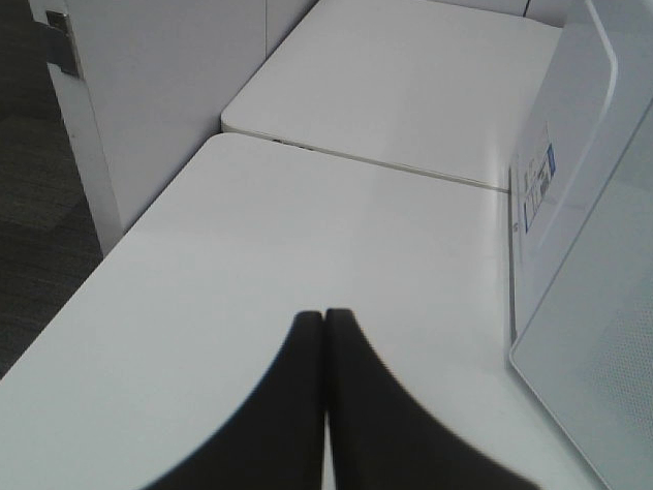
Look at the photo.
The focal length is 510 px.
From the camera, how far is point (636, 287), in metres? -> 0.278 m
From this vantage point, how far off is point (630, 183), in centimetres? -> 26.6 cm
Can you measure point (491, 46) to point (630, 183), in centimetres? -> 73.3 cm
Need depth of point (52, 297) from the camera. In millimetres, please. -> 1395 mm
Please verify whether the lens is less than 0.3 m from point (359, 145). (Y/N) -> N
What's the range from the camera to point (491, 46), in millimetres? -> 908 mm
